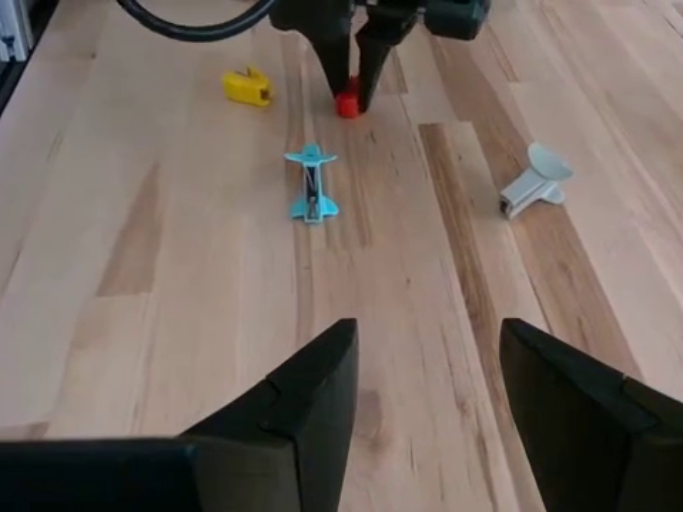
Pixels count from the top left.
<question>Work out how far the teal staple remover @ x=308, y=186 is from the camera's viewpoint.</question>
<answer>~315 mm</answer>
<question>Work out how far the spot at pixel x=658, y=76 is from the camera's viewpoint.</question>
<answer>~387 mm</answer>
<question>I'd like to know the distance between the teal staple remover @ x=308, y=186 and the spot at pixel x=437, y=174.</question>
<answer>~93 mm</answer>
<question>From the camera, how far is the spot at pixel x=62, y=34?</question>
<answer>~449 mm</answer>
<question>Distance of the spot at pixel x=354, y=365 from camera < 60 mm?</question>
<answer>no</answer>
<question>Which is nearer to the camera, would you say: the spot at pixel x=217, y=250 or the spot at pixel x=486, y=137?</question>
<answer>the spot at pixel x=217, y=250</answer>
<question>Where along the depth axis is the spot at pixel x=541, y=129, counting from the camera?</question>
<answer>~353 mm</answer>
